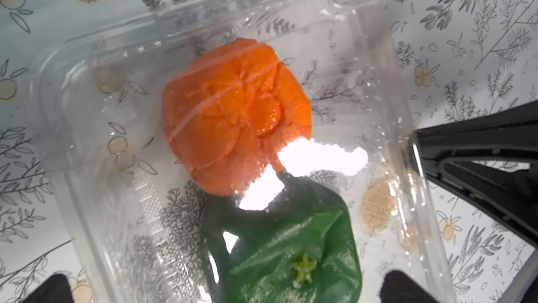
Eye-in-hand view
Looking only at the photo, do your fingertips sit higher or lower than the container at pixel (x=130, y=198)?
lower
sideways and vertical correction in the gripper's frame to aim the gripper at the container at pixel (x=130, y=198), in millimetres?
45 millimetres to the left / 20 millimetres down
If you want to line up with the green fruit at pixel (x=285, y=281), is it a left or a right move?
right
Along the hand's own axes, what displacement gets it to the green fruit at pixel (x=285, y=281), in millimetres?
26 millimetres to the right / 33 millimetres down / 25 millimetres forward
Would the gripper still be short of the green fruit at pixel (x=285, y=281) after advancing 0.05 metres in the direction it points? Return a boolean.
false
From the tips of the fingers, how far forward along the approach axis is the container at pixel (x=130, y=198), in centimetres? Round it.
6 centimetres
